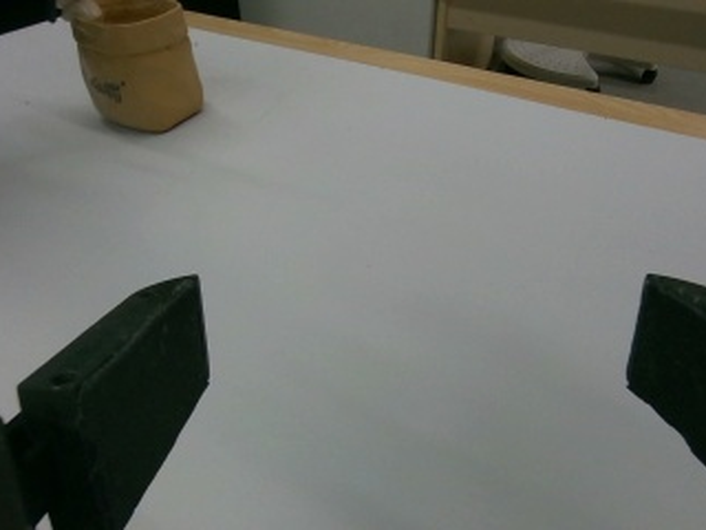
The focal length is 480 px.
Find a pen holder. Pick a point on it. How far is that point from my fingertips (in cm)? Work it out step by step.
Where the fingertips would meet: at (412, 292), depth: about 11.2 cm
Pen holder: at (135, 49), depth: about 31.4 cm
Forward = object depth - fingertip depth = 31.4 - 11.2 = 20.2 cm
Right of the fingertips: about -16.6 cm
Down from the fingertips: about -14.8 cm
Distance = sqrt(forward^2 + right^2 + down^2) = sqrt(20.2^2 + (-16.6)^2 + (-14.8)^2) = 30.0 cm
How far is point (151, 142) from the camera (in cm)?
34.5
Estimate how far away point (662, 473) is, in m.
0.171
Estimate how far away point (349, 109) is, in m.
0.384
